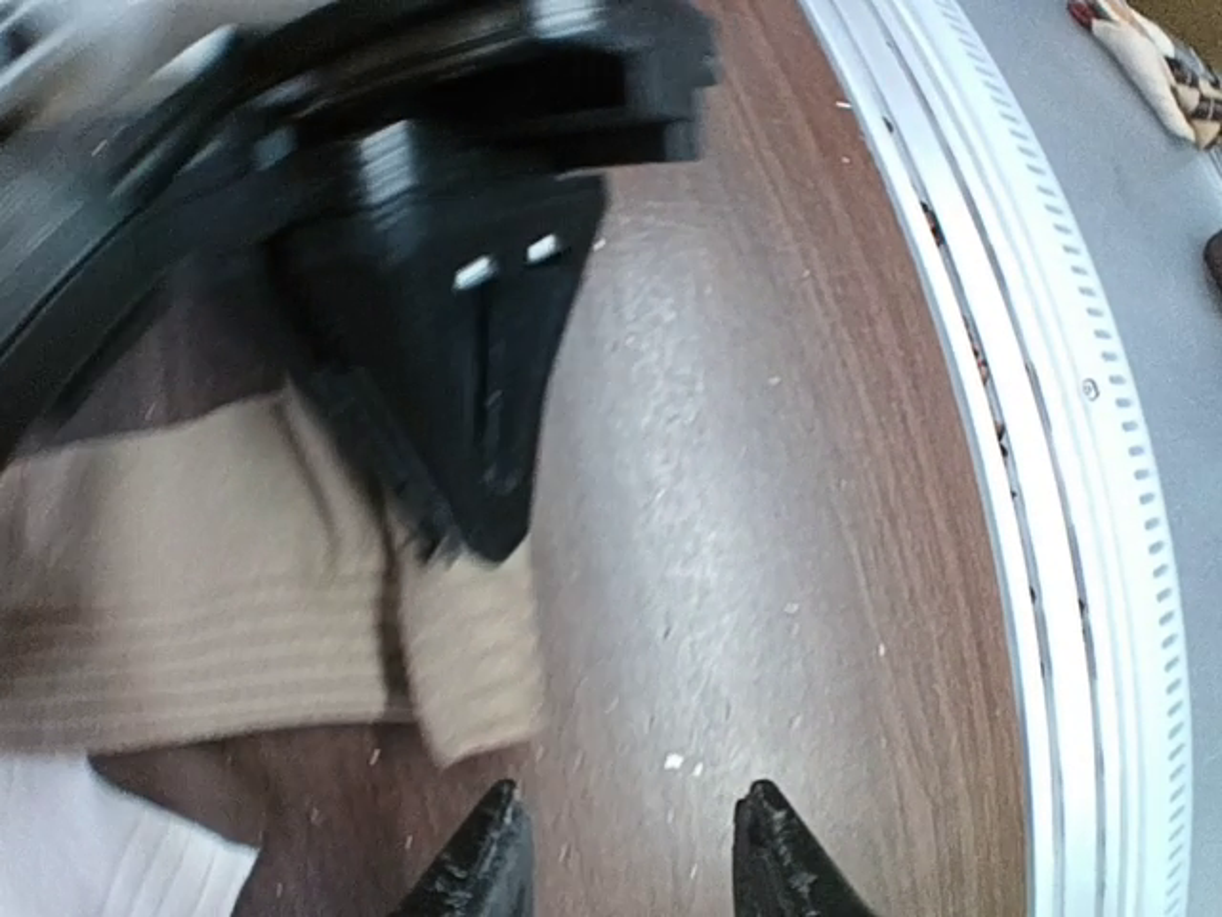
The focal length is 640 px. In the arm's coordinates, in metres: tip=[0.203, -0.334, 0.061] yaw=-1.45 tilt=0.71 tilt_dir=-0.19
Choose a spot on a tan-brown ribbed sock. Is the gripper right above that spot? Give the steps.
Tan-brown ribbed sock: at (205, 583)
Where the gripper would land: (575, 751)
Gap right in the picture: about -0.091 m
Gap up in the picture: about 0.035 m
Picture right, in the arm's axes = (cos(yaw), sin(yaw)) = (cos(-1.45), sin(-1.45)) = (0.121, -0.993)
Picture up, in the arm's axes = (-sin(yaw), cos(yaw)) = (0.993, 0.121)
Move = gap right * picture right + gap up * picture up = -0.091 * (0.121, -0.993) + 0.035 * (0.993, 0.121) = (0.024, 0.095) m
New position = tip + move = (0.203, -0.334) + (0.024, 0.095) = (0.227, -0.239) m
Distance to move = sqrt(0.024^2 + 0.095^2) = 0.098 m
Lined up (within 0.02 m)? 0.098 >= 0.02, so no
